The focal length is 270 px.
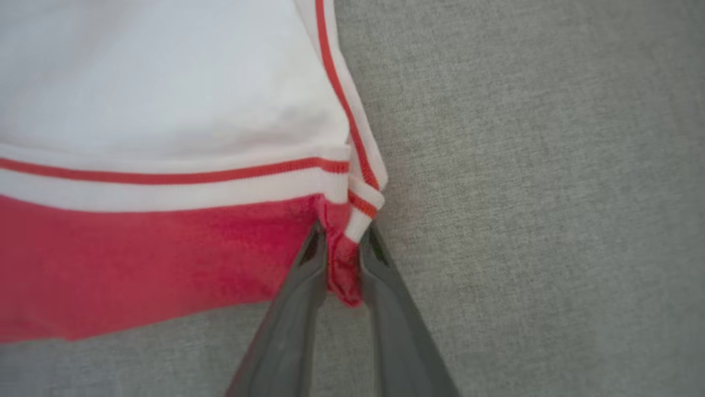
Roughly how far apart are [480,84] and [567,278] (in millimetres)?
79

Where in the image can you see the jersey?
(137, 265)

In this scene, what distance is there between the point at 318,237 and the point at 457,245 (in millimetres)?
51

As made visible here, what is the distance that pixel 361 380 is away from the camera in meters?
0.10

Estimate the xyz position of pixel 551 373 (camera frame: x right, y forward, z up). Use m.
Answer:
(0.071, 0.094, -0.055)

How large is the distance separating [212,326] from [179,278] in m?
0.02

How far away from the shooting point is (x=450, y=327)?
0.10 meters

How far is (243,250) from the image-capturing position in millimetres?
98

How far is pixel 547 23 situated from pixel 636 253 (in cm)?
9.7

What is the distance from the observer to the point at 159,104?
0.335 feet

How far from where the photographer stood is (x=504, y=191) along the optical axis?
0.325ft

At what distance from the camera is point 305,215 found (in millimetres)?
98

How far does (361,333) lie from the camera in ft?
0.32

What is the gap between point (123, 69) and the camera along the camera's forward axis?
10.5 centimetres

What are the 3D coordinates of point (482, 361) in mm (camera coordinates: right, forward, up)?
(46, 95, -51)
